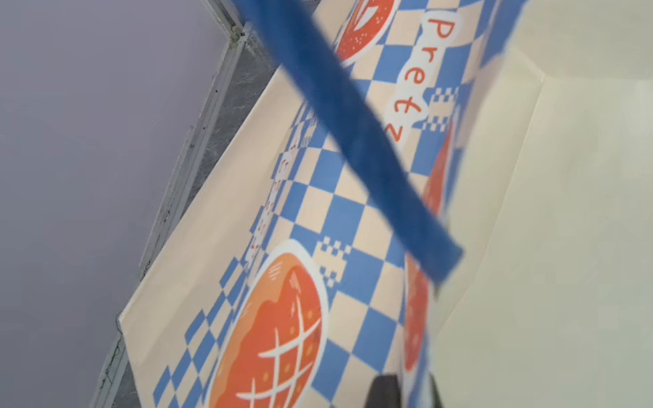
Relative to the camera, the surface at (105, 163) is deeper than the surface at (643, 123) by 298mm.
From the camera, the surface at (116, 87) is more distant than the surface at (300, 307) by 392mm.
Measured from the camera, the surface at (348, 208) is 128mm away.
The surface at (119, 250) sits 532mm from the camera.
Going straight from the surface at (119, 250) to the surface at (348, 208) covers 463mm.
